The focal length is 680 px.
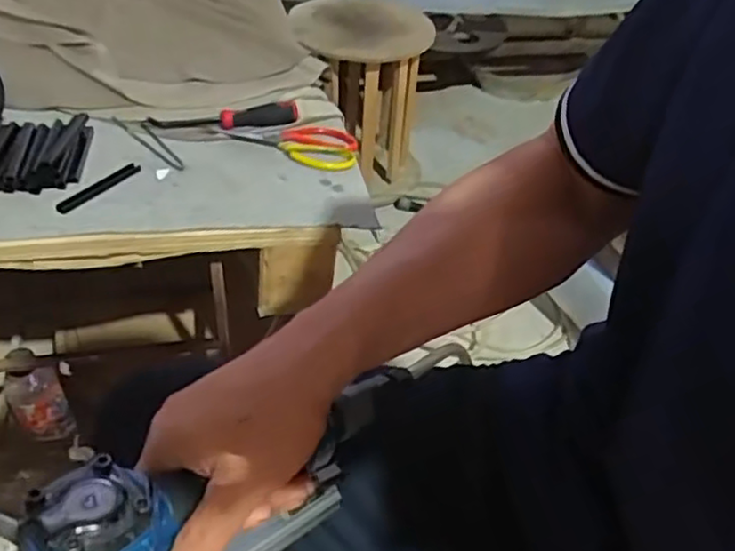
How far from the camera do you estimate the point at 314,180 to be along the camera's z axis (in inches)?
32.65

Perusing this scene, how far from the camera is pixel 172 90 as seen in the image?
91.8 centimetres

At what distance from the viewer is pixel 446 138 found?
5.669ft

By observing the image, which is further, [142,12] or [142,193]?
[142,12]

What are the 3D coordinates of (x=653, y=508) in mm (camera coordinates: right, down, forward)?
(135, 110, 319)

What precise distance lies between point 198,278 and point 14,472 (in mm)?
428

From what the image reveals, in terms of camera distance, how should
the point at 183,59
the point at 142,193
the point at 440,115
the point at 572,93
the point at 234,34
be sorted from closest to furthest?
the point at 572,93 → the point at 142,193 → the point at 183,59 → the point at 234,34 → the point at 440,115

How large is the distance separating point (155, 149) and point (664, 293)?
0.692 m

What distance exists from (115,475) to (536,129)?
186.1cm

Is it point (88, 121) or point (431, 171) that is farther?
point (431, 171)

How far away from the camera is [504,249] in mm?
416

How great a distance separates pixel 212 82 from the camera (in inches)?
37.15

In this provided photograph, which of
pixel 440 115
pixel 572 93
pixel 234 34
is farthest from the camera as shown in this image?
pixel 440 115

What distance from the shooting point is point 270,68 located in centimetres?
97.2

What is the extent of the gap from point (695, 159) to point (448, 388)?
311 mm

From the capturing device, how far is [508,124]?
194.6cm

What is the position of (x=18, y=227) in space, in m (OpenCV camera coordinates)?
(-0.367, -0.050, 0.710)

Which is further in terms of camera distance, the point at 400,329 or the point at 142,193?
the point at 142,193

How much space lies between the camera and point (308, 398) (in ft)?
1.155

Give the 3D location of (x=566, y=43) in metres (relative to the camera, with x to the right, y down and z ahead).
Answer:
(0.527, -0.615, 1.792)

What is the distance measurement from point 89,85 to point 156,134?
131 mm

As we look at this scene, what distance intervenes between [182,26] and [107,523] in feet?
3.059

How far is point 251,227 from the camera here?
2.475 ft
